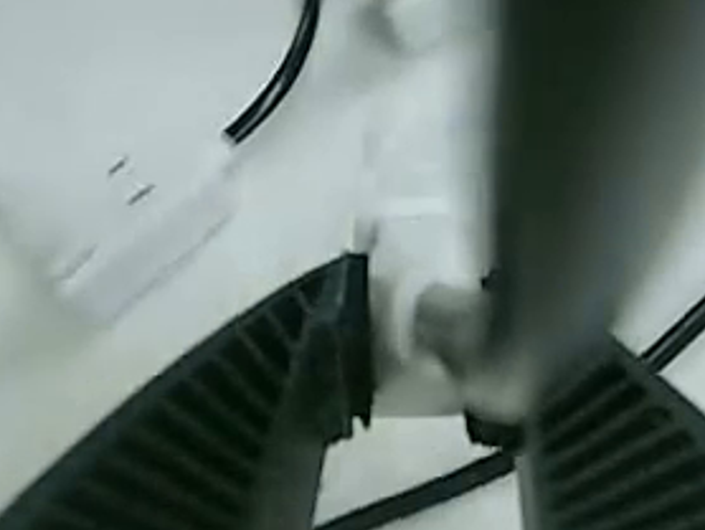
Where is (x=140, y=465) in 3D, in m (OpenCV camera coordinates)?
(-0.017, 0.016, 0.100)

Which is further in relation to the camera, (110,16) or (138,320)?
(110,16)

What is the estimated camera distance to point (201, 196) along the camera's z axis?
0.970ft

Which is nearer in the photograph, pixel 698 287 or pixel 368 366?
pixel 368 366

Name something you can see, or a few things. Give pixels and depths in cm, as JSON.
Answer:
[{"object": "small white plug", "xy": [422, 318], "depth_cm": 12.8}]

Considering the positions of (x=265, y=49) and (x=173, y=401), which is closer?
(x=173, y=401)

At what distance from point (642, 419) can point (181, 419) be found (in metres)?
0.041

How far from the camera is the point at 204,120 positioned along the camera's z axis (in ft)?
1.017

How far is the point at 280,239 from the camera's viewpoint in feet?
0.935

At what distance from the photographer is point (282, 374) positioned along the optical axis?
0.376 ft

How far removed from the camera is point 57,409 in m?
0.285

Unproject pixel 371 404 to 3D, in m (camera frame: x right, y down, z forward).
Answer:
(0.002, 0.015, 0.132)

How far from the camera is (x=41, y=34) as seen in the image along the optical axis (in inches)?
13.74

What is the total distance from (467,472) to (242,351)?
133 mm

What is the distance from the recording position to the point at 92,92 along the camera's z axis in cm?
32.9

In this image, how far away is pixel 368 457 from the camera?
0.252 metres

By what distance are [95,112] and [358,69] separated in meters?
0.078

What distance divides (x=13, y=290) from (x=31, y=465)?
0.049 metres
